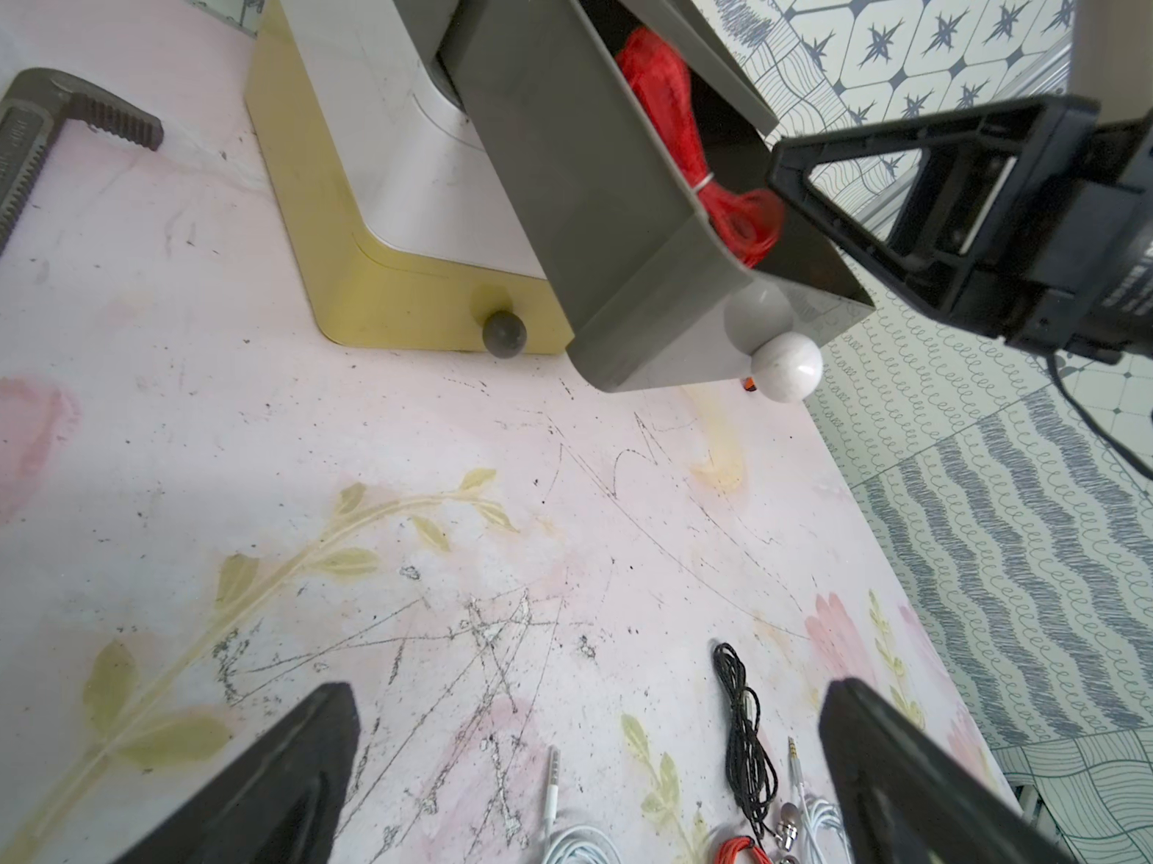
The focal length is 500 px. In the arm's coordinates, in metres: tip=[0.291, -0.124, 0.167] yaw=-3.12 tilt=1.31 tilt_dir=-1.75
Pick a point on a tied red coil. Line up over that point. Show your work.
Tied red coil: at (669, 93)
Going straight down, the gripper lands at: (347, 824)
Offset right in the image: about -0.008 m, ignoring height (the point only appears right of the landing spot because of the viewpoint)
Offset up in the image: about 0.178 m
Image right, in the arm's axes = (cos(yaw), sin(yaw)) = (cos(-3.12), sin(-3.12)) = (-1.000, -0.022)
Image up, in the arm's axes = (-sin(yaw), cos(yaw)) = (0.022, -1.000)
Move = offset right * image right + offset up * image up = -0.008 * (-1.000, -0.022) + 0.178 * (0.022, -1.000) = (0.012, -0.178) m
Goal = tip + move = (0.291, -0.124) + (0.012, -0.178) = (0.303, -0.302) m
Distance to move = sqrt(0.012^2 + (-0.178)^2) = 0.178 m
Lined up to begin with (within 0.02 m)? 0.178 >= 0.02, so no
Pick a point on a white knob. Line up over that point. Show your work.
White knob: at (787, 362)
Going straight down, the gripper lands at: (347, 824)
Offset right in the image: about 0.079 m
Offset up in the image: about 0.129 m
Image right, in the arm's axes = (cos(yaw), sin(yaw)) = (cos(-3.12), sin(-3.12)) = (-1.000, -0.022)
Image up, in the arm's axes = (-sin(yaw), cos(yaw)) = (0.022, -1.000)
Move = offset right * image right + offset up * image up = 0.079 * (-1.000, -0.022) + 0.129 * (0.022, -1.000) = (-0.076, -0.131) m
Goal = tip + move = (0.291, -0.124) + (-0.076, -0.131) = (0.215, -0.255) m
Distance to move = sqrt((-0.076)^2 + (-0.131)^2) = 0.151 m
Lined up to begin with (within 0.02 m)? 0.151 >= 0.02, so no
